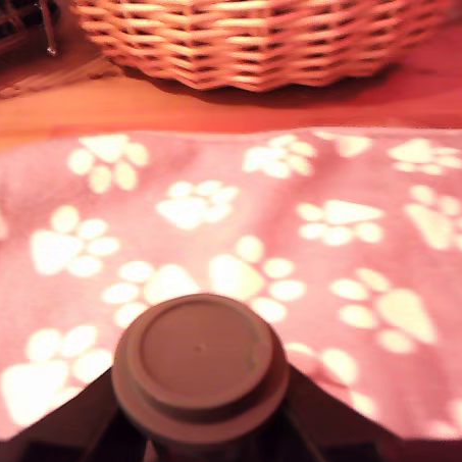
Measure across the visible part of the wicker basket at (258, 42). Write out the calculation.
True size ≈ 17.1 cm
Opposite edges: (100, 45), (413, 45)
Size in pixels = 413 - 100 = 313 px
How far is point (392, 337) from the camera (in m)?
0.14
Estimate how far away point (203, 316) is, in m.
0.09
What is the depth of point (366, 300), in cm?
15.2
